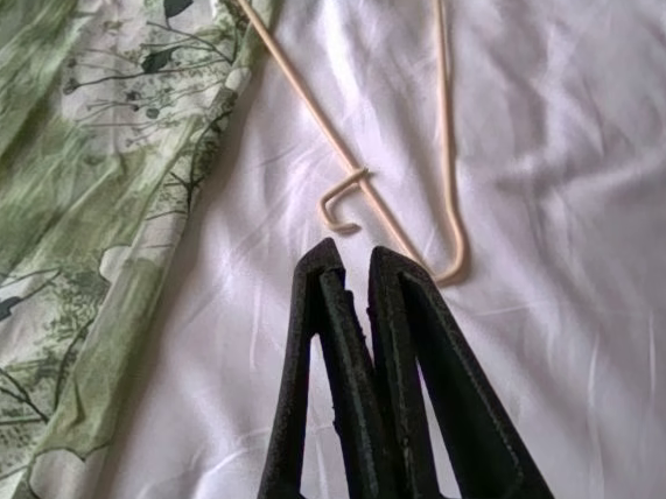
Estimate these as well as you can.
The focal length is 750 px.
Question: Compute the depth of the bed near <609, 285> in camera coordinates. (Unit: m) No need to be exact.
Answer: Around 0.34 m

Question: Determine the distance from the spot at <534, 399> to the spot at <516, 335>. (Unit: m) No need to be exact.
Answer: Around 0.03 m

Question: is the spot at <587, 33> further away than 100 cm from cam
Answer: No

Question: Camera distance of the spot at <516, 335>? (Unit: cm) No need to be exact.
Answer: Around 32 cm

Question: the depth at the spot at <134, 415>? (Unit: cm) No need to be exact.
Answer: Around 29 cm

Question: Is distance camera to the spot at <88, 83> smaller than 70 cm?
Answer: Yes

